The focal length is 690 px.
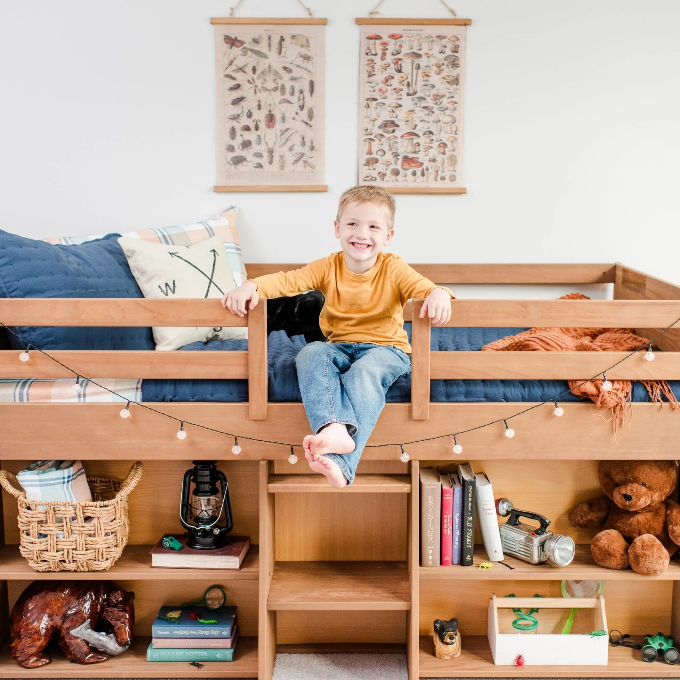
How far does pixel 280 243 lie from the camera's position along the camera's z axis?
2518mm

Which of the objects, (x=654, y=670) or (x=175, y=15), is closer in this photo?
(x=654, y=670)

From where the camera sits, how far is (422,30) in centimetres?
236

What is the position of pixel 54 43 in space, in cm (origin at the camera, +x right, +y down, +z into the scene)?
(-98, -102, 236)

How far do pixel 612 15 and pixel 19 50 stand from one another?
2051mm

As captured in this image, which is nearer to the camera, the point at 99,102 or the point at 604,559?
the point at 604,559

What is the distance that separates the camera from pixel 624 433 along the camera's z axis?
5.47ft

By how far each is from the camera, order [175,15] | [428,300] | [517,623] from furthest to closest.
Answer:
[175,15] → [517,623] → [428,300]

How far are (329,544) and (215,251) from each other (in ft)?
3.21

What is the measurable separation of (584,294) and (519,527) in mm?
1063

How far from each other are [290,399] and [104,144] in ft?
4.38

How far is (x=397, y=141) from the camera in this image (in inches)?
95.7

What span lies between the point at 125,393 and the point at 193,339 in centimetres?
34

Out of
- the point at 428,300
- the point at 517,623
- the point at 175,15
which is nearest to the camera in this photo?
the point at 428,300

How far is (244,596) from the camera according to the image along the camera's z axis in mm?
1932

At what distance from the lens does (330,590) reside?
177 centimetres

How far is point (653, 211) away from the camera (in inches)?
98.4

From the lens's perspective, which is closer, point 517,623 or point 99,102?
point 517,623

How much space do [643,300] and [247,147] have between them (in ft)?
4.67

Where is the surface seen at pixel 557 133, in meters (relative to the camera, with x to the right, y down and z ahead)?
(0.78, -0.74, 2.45)

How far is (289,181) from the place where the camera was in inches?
96.7

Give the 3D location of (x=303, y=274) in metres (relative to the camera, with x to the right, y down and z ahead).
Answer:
(-0.09, -0.16, 1.73)

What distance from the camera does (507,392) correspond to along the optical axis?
1671 millimetres
